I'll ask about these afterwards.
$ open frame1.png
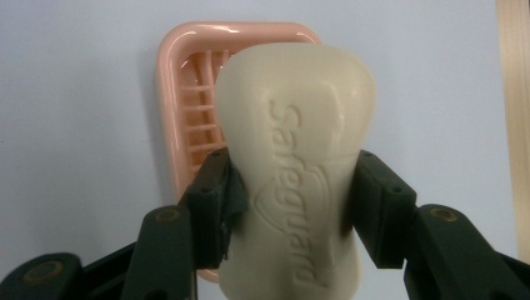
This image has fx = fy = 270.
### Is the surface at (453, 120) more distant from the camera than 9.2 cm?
Yes.

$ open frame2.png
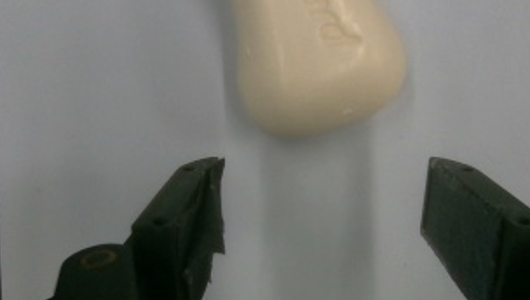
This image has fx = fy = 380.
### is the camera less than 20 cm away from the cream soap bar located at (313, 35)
Yes.

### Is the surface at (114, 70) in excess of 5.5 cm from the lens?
Yes.

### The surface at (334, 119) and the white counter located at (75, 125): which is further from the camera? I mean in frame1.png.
white counter located at (75, 125)

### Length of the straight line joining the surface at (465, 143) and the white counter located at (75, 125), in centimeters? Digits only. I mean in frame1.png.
29

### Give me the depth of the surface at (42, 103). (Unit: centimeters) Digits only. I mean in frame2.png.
13

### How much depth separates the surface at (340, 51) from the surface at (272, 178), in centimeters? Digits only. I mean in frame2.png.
3

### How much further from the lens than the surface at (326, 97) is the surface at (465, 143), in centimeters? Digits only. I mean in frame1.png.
16

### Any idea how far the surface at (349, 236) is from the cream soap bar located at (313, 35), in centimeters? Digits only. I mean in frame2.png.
7

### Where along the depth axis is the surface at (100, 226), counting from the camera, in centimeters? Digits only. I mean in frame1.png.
14

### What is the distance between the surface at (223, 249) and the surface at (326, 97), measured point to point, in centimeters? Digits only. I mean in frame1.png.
5

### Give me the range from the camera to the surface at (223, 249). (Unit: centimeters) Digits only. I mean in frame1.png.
7

